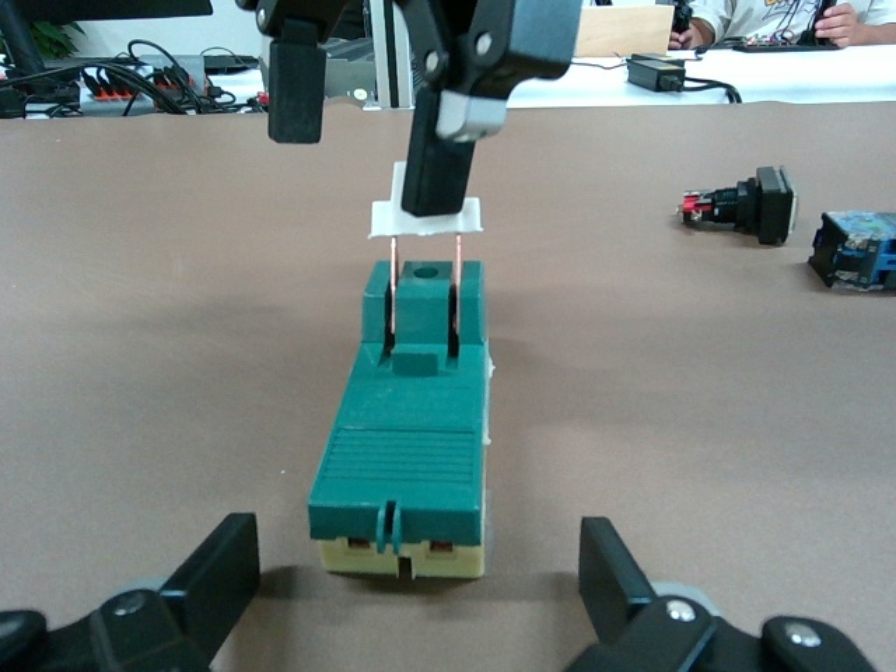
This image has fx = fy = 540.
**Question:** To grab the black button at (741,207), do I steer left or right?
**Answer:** right

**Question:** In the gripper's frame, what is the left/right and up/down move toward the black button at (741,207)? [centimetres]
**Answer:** right: 18.7, up: 12.9

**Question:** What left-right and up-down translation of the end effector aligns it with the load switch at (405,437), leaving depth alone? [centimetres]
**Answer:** left: 0.3, up: 3.7

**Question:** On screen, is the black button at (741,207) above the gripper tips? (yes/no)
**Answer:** yes

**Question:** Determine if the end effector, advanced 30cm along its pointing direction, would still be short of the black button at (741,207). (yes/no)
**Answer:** no

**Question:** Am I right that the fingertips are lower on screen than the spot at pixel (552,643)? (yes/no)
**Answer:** no

